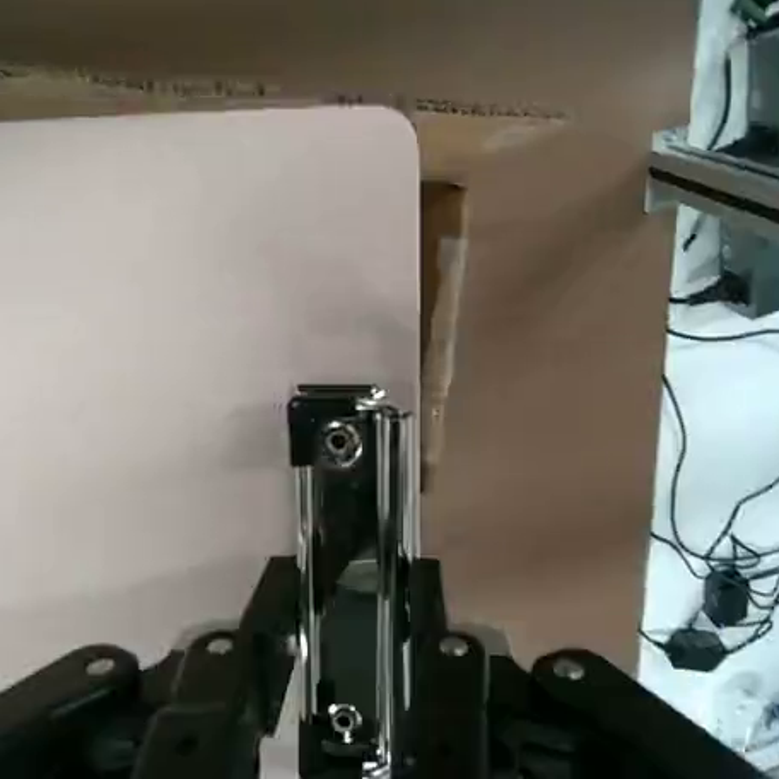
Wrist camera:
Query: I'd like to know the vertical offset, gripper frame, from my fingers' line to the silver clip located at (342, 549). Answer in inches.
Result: 0.6 inches up in the wrist view.
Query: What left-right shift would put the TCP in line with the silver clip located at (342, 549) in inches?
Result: I'd say 0.1 inches left.
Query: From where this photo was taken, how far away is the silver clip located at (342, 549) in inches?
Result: 5.7 inches, roughly.
